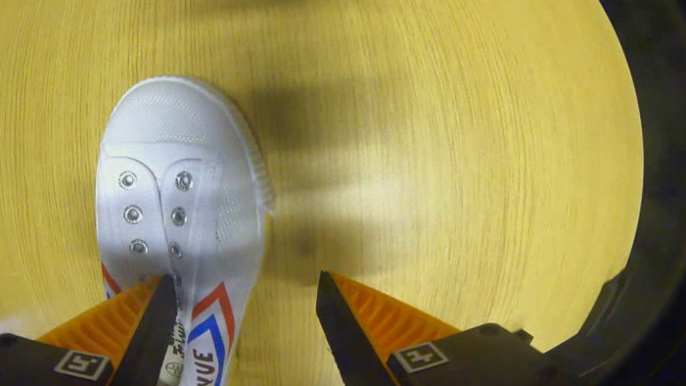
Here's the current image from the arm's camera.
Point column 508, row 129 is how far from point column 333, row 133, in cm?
11.1 cm
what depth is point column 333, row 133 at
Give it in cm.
16.7 cm
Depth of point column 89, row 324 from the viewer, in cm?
8.1 cm
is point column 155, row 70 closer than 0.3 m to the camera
Yes
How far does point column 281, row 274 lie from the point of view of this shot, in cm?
17.4 cm
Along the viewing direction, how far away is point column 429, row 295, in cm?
18.5 cm
